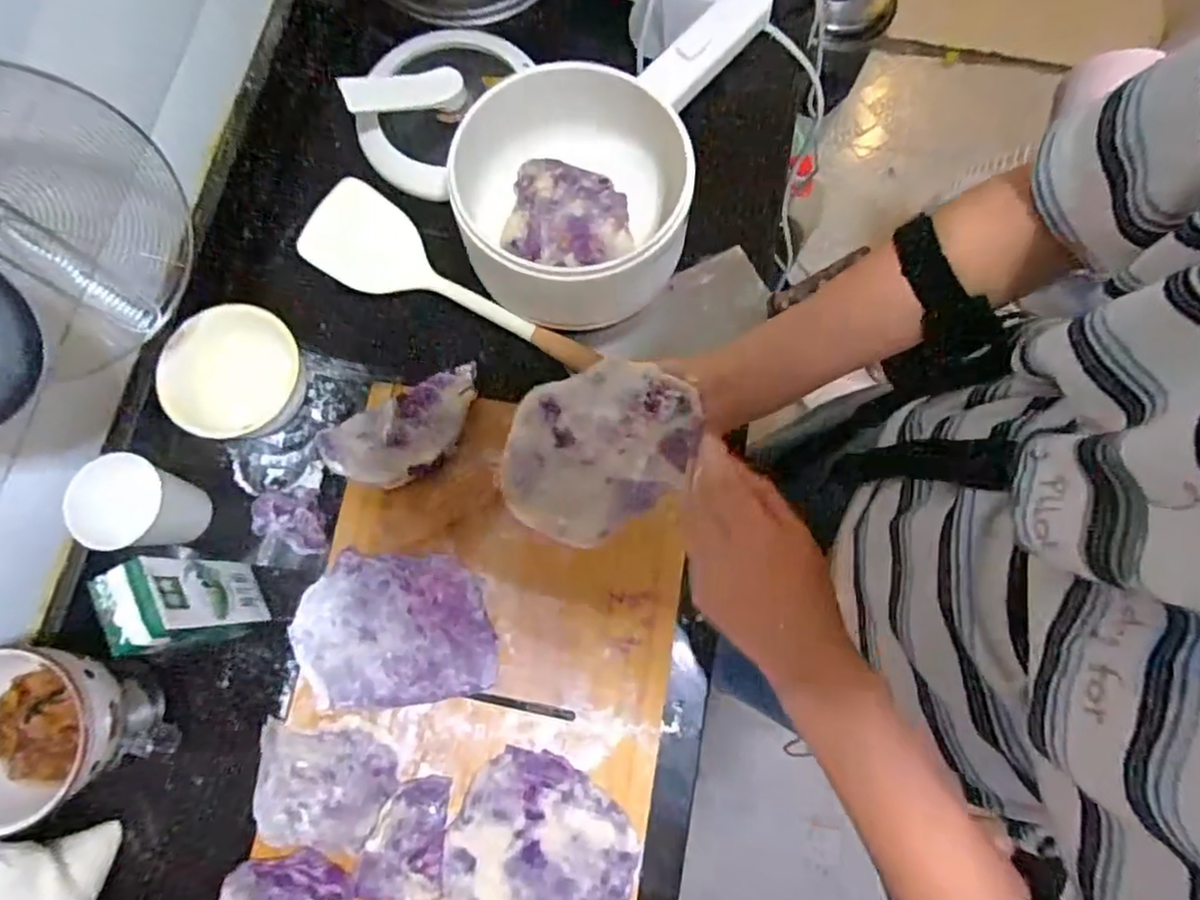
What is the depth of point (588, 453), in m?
0.419
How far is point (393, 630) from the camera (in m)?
0.513
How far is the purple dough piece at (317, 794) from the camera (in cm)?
49.3
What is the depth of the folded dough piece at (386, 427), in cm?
55.3
